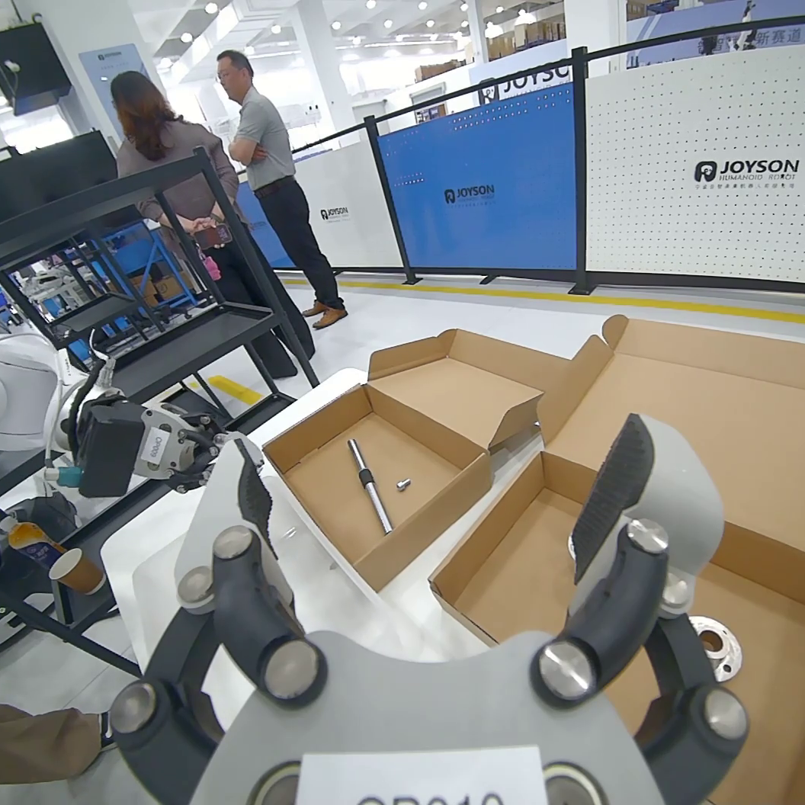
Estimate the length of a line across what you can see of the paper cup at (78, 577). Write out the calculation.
Real size ≈ 9.4 cm
Endpoints: (59, 558), (94, 593)
Apparent size = √((94 - 59)² + (593 - 558)²) = 49 px
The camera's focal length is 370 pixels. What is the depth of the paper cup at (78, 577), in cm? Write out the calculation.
Distance = focal length × real size / apparent size = 370 × 9.4 / 49 = 71.0 cm
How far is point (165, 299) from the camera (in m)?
2.301
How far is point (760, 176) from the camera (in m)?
1.405
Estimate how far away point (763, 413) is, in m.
0.391
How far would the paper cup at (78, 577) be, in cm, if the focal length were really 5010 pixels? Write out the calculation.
Distance = focal length × real size / apparent size = 5010 × 9.4 / 49 = 961.1 cm
